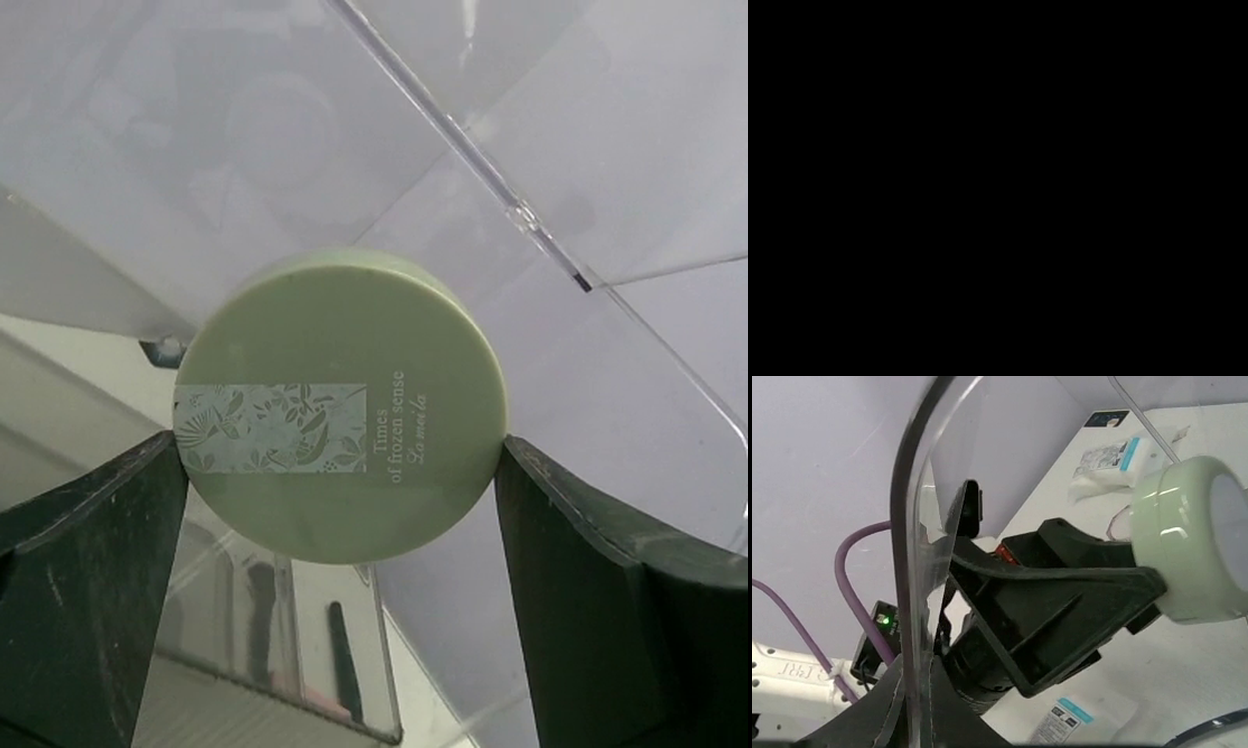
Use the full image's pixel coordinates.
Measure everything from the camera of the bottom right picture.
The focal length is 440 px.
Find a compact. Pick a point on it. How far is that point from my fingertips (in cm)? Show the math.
Where the fingertips would meet: at (919, 663), depth ≈ 14.9 cm
Compact: at (1201, 541), depth ≈ 16.9 cm
Ahead = object depth - fingertip depth = 16.9 - 14.9 = 2.0 cm
Right of the fingertips ≈ 10.9 cm
Down from the fingertips ≈ -4.5 cm
Distance = sqrt(ahead^2 + right^2 + down^2) = sqrt(2.0^2 + 10.9^2 + (-4.5)^2) = 12.0 cm
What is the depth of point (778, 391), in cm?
72.2
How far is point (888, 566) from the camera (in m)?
0.896
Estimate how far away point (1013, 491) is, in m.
0.915
